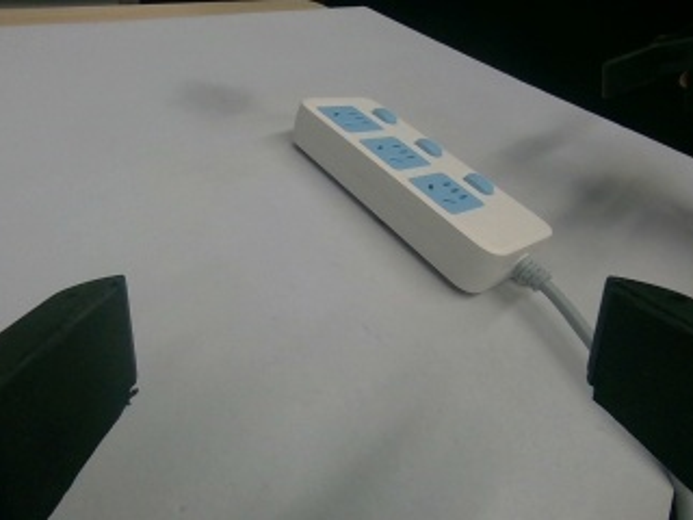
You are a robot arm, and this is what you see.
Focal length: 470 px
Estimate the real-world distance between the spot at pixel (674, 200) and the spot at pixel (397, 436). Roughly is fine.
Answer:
~37cm.
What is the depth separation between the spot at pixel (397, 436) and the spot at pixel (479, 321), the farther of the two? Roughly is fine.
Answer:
~6cm.
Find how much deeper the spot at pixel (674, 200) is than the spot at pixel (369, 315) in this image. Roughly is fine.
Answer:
~19cm.
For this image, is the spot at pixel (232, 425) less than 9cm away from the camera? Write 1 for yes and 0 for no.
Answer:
0
